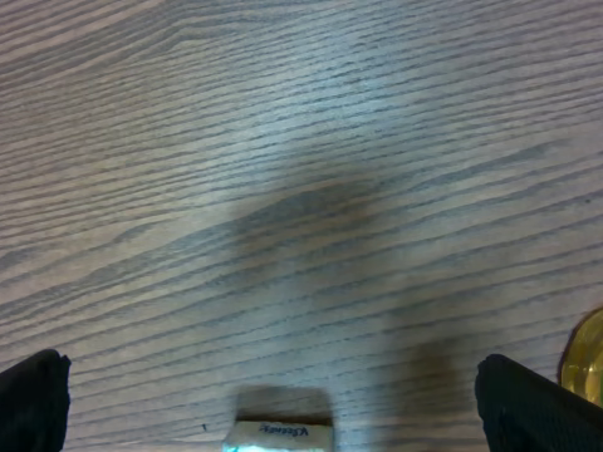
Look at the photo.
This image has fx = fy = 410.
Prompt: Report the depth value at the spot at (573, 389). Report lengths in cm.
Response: About 19.2cm.

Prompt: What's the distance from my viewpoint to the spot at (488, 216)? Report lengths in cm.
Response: Depth: 19.0cm.

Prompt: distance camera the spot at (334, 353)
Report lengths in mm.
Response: Looks like 206mm.

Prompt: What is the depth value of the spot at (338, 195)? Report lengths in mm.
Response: Roughly 194mm from the viewpoint.

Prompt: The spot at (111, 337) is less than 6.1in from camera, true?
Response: Nope

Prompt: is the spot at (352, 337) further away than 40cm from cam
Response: Nope

